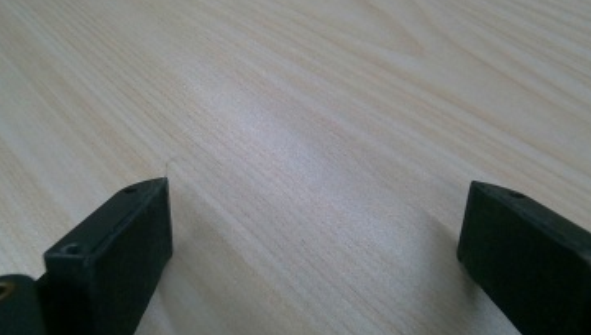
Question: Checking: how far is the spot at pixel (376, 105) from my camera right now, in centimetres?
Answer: 12.9 centimetres.

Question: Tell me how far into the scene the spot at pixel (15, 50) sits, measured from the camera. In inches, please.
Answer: 5.4 inches.

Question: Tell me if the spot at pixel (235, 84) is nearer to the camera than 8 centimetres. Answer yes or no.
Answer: No.

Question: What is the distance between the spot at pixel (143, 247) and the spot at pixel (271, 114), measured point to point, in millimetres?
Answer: 70 millimetres.

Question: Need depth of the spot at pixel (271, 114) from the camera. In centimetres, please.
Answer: 12.5 centimetres.

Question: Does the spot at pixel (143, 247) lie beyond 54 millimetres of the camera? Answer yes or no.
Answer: Yes.

